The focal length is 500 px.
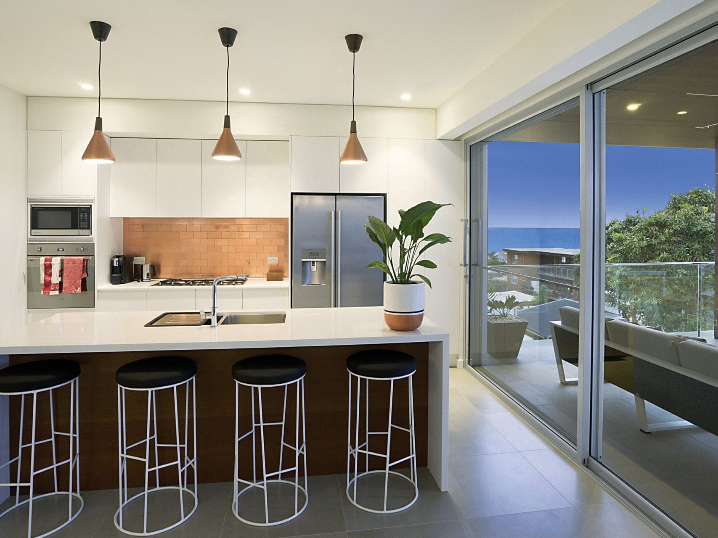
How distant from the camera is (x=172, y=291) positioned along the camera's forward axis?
15.9ft

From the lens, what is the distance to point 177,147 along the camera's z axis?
196 inches

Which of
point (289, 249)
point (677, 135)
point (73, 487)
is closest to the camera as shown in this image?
point (677, 135)

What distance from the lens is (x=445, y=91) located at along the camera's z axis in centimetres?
439

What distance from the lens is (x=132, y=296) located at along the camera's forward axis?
482cm

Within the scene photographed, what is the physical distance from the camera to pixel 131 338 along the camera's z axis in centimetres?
260

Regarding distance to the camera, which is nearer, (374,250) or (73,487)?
(73,487)

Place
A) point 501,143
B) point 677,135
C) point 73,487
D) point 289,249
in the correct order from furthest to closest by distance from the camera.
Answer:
point 289,249 > point 501,143 > point 73,487 > point 677,135

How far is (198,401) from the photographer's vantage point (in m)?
2.83

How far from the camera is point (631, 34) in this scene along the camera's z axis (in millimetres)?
2273

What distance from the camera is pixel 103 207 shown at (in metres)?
4.88

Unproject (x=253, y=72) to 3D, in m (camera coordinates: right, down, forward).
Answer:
(-0.81, -1.52, 3.93)

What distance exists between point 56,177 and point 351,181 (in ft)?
8.82

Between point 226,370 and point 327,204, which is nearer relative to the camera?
point 226,370

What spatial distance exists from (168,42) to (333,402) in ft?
8.31

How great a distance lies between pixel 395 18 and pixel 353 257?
94.0 inches

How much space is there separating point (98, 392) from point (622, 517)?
2.79m

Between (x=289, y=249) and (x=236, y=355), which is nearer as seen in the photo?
(x=236, y=355)

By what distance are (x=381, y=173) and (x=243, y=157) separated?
4.55ft

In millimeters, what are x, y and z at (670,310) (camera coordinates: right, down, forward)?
(1446, 192, 2310)

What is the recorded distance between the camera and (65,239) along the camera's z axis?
15.4ft

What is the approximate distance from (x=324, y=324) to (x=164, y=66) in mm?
2351

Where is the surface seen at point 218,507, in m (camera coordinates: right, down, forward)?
(-0.72, 1.22, 2.59)
